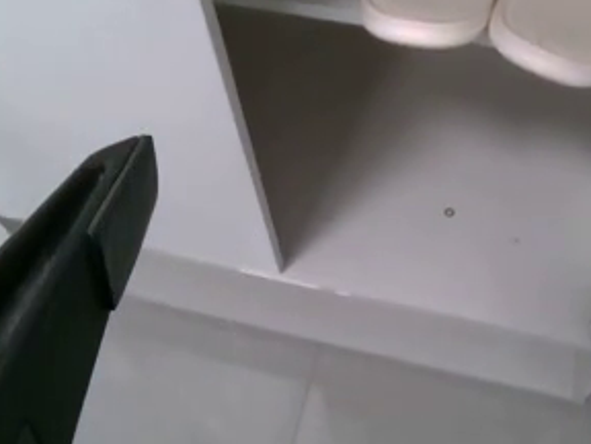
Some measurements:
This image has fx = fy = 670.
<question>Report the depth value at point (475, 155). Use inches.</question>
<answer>about 19.9 inches</answer>
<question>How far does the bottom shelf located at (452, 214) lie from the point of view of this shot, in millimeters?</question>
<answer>about 489 millimeters</answer>
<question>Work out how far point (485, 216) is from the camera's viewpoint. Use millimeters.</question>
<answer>about 484 millimeters</answer>
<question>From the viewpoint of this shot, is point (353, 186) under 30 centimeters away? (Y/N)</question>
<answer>N</answer>
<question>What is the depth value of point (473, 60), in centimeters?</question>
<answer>about 54.1 centimeters</answer>
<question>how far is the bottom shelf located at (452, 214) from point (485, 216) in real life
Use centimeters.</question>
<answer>about 2.4 centimeters</answer>
